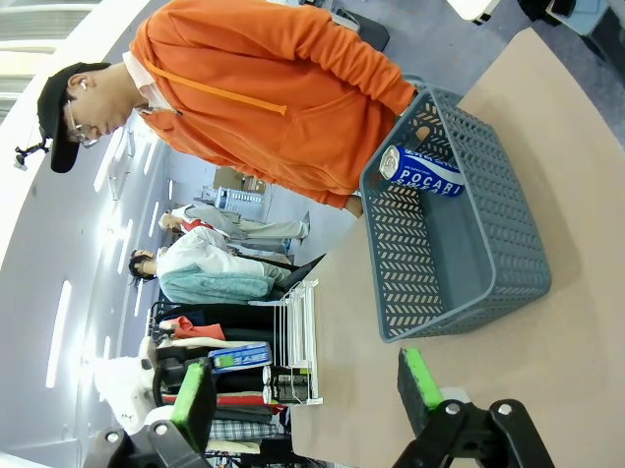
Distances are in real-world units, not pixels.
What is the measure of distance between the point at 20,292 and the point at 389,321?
3143mm

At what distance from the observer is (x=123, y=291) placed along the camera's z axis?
14.418 ft

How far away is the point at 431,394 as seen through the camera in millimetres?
99

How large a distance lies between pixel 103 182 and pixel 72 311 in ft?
5.11

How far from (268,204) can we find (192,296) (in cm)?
316.4

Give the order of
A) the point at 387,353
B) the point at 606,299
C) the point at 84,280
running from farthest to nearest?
the point at 84,280
the point at 387,353
the point at 606,299

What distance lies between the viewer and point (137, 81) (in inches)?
23.80

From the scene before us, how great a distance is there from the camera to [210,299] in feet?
7.05

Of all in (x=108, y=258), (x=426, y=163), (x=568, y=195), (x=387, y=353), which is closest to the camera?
(x=568, y=195)

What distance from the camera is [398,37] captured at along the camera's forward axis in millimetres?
2330

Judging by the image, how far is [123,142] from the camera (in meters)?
4.08

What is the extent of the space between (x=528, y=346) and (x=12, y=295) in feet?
10.76

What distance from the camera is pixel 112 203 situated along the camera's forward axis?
398.9 cm

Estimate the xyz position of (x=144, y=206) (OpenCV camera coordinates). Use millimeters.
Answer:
(-2540, -417, 4969)

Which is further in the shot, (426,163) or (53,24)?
(53,24)

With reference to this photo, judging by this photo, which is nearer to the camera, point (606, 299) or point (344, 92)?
point (606, 299)

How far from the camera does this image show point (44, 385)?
8.068 feet

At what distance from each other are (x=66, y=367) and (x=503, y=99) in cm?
406.1

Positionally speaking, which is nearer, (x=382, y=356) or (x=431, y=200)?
(x=431, y=200)

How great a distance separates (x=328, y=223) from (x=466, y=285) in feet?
8.21

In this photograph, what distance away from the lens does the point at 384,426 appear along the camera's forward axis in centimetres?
64.7

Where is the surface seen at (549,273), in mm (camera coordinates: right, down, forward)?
(291, 48, 368)

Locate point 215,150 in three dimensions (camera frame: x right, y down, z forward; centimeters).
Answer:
(-20.8, -17.9, 73.1)
